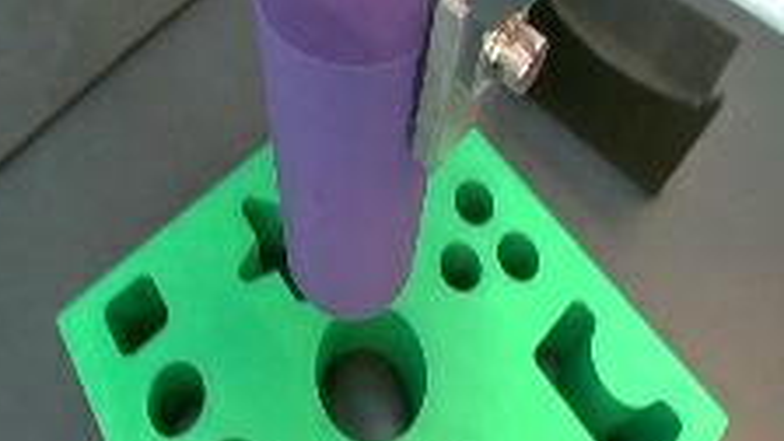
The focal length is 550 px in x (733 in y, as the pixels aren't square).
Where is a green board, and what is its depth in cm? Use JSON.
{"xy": [558, 432], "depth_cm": 24.8}
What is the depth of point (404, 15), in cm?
12.8
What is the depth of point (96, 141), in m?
0.373
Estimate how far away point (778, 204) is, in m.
0.360
